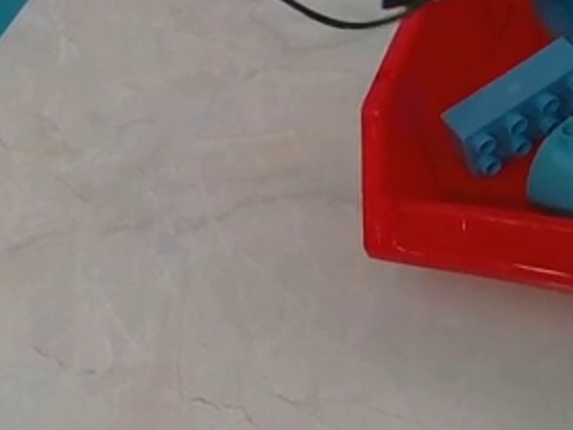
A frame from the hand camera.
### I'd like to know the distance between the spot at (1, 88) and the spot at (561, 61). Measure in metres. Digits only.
0.402

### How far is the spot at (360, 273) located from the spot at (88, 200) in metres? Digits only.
0.190

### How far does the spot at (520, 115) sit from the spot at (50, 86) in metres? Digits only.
0.341

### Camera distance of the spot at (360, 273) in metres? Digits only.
0.393

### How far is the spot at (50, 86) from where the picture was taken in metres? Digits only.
0.575

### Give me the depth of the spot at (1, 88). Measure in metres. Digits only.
0.597

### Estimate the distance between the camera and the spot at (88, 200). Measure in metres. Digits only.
0.494

